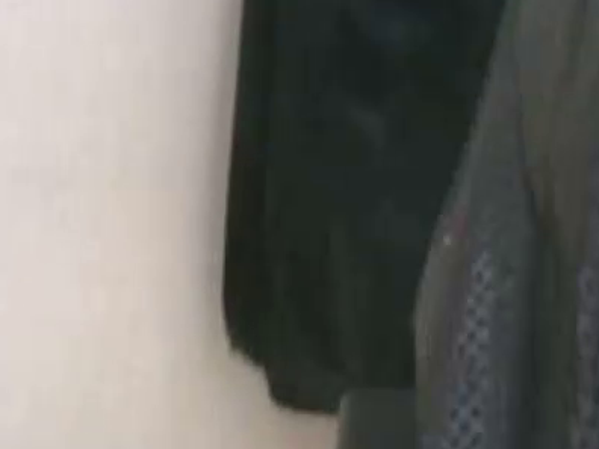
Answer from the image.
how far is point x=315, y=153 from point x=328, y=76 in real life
25 mm

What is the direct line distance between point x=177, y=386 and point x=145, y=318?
29 mm

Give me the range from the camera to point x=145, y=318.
350 mm

